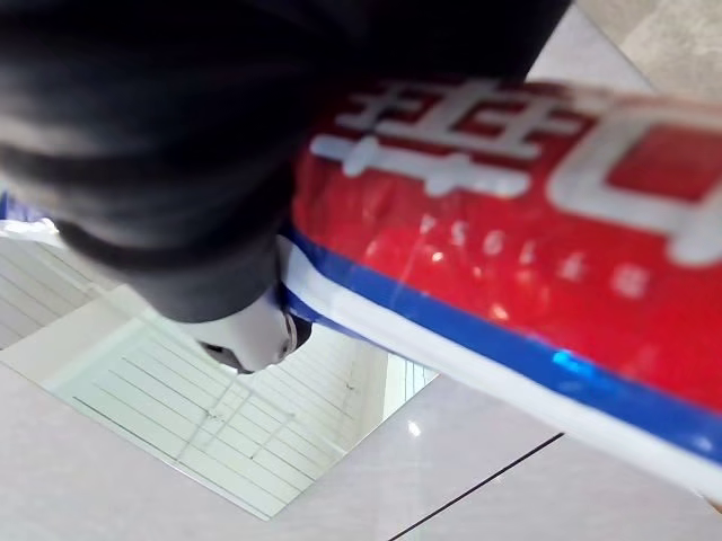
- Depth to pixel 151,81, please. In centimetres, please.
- 3.7 centimetres
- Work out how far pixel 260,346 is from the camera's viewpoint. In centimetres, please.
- 8.4 centimetres
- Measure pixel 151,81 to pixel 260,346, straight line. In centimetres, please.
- 6.0 centimetres
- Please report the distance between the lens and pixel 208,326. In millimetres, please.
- 70 millimetres
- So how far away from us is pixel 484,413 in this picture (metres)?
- 0.528 metres
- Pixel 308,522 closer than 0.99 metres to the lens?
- yes
